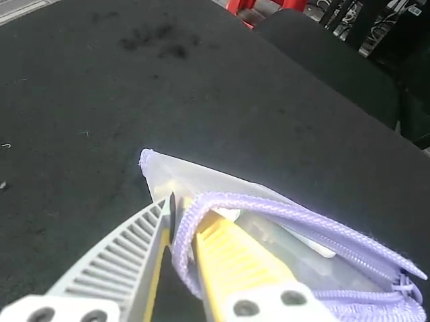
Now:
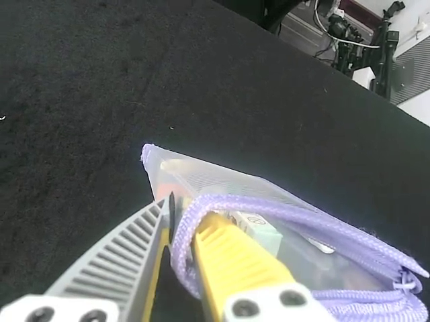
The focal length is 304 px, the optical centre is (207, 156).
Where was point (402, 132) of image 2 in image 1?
out of view
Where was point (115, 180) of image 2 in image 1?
hidden
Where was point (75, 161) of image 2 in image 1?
hidden
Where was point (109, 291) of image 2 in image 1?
on the gripper
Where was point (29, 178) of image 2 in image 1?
hidden
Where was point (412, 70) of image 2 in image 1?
out of view
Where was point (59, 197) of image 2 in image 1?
hidden
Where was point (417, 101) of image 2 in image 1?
out of view
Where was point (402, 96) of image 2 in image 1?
out of view
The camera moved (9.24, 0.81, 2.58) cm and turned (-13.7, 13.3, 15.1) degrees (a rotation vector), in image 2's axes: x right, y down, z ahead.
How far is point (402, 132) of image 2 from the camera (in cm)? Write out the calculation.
Same point in image 1: out of view, so can't triangulate
Depth ≈ 39.2 cm
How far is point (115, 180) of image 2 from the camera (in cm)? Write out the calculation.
Same point in image 1: hidden, so can't triangulate
Depth ≈ 27.5 cm
